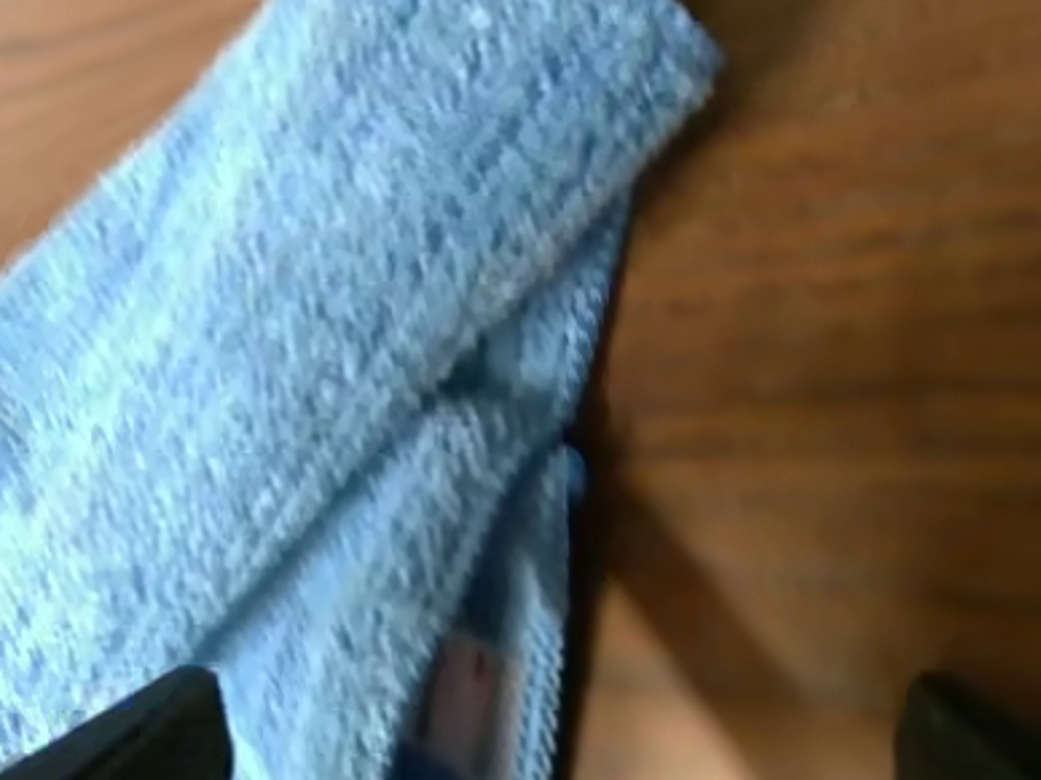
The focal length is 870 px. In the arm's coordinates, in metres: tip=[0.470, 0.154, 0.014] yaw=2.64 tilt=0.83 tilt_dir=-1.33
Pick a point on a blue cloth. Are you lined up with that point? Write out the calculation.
Blue cloth: pixel (202, 459)
Where the gripper would land if it went straight down: (674, 702)
Error right in the picture ≈ -0.062 m
Error up in the picture ≈ 0.033 m
Picture right, in the arm's axes = (cos(yaw), sin(yaw)) = (cos(2.64), sin(2.64)) = (-0.877, 0.481)
Picture up, in the arm's axes = (-sin(yaw), cos(yaw)) = (-0.481, -0.877)
Move = error right * picture right + error up * picture up = -0.062 * (-0.877, 0.481) + 0.033 * (-0.481, -0.877) = (0.039, -0.059) m
New position = tip + move = (0.470, 0.154) + (0.039, -0.059) = (0.509, 0.095) m
Distance to move = sqrt(0.039^2 + (-0.059)^2) = 0.071 m
Lined up (within 0.02 m)? 0.071 >= 0.02, so no
